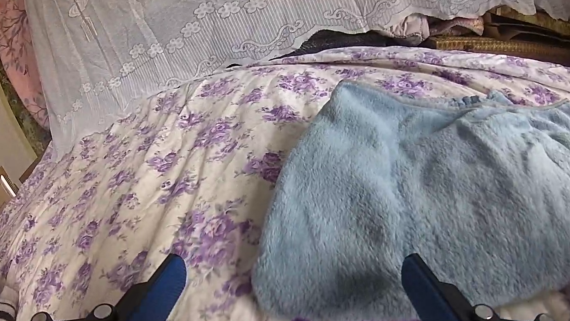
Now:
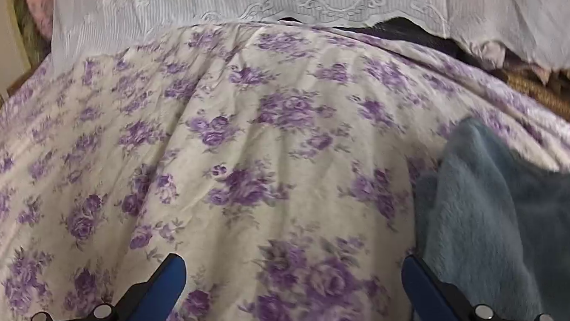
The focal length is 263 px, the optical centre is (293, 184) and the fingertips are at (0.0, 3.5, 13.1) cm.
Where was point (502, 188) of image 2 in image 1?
[366, 126]
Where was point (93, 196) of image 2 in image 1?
[92, 222]
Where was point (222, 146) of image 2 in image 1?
[169, 170]
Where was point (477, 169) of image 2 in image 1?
[336, 118]
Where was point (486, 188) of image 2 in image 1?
[346, 130]
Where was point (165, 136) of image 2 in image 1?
[134, 174]
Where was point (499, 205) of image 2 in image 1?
[360, 140]
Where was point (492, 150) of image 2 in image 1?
[367, 100]
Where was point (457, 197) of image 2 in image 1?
[308, 144]
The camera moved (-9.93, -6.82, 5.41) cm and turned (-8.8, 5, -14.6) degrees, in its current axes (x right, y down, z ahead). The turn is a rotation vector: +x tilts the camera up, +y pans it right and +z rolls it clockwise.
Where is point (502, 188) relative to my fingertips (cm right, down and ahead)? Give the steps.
In image 1: (366, 126)
Lens distortion: too large to triangulate
Depth ≈ 14.2 cm
Right of the camera ≈ 14.8 cm
Down from the camera ≈ 0.3 cm
From the fingertips = (right, down, depth) - fingertips = (14.8, 0.3, 14.2) - (0.0, 3.5, 13.1) = (14.8, -3.2, 1.1) cm
Is that point where the fingertips would close? no
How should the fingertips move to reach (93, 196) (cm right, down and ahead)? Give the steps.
In image 1: (92, 222)
Lens distortion: too large to triangulate
Depth ≈ 17.8 cm
Right of the camera ≈ -17.3 cm
Down from the camera ≈ 1.1 cm
From the fingertips = (right, down, depth) - fingertips = (-17.3, 1.1, 17.8) - (0.0, 3.5, 13.1) = (-17.3, -2.4, 4.7) cm
Is that point where the fingertips would close? no
